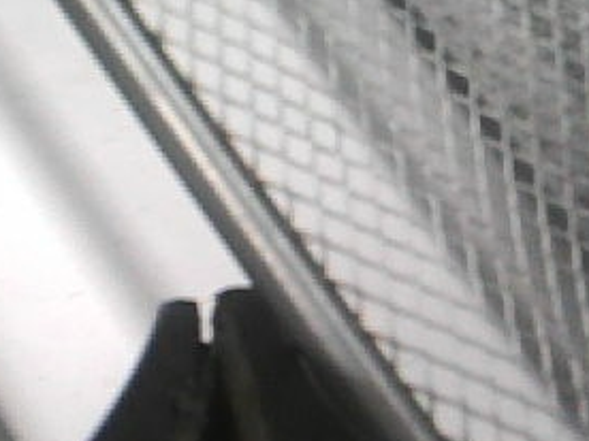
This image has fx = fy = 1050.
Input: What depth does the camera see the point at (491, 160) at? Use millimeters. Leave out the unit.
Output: 221
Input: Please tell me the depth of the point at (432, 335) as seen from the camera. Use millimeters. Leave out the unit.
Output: 215
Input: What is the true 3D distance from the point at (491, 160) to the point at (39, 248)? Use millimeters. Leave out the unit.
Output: 93
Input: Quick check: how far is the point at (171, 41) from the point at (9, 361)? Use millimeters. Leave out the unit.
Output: 70
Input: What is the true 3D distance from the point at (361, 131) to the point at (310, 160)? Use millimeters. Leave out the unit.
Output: 13
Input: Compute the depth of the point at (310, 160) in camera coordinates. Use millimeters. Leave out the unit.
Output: 214
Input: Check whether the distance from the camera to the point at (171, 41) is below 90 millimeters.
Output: No.
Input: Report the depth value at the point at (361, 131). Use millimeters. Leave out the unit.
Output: 218
